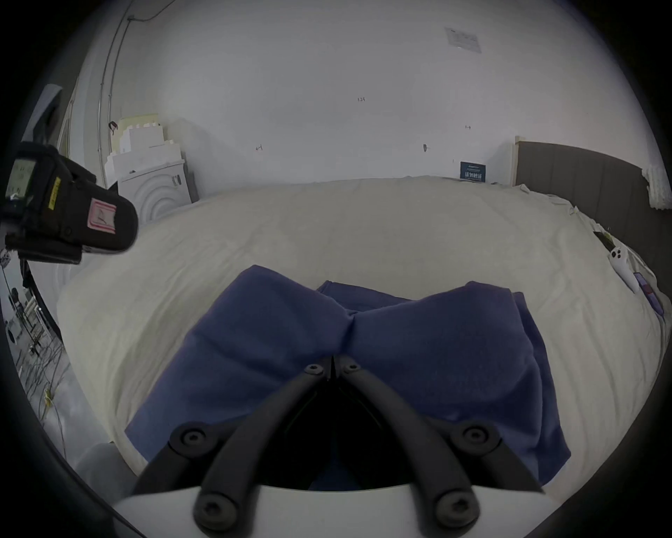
1. depth from camera for point [371, 279]
[A] 10.8 cm [B] 5.9 cm [C] 3.2 cm [D] 19.9 cm
D
2. At what distance from the camera does point [385, 253] appear?
[A] 9.1 cm [B] 14.8 cm [C] 5.5 cm [D] 24.2 cm
D
3. Give the 3D distance separating point [324, 237] and point [171, 229].
[A] 57.1 cm [B] 29.8 cm
A
4. Ranking point [287, 204] and point [324, 237] by distance from the camera, which comes out farther?
[A] point [287, 204] [B] point [324, 237]
A
5. Depth-wise, point [401, 186] or point [177, 185]: which comes first?
[A] point [401, 186] [B] point [177, 185]
A
6. What distance separates point [171, 229] from the camera?
[A] 29.6 cm [B] 50.1 cm
B
7. How far is point [177, 185] to point [371, 279]?
[A] 148.0 cm [B] 77.7 cm
A
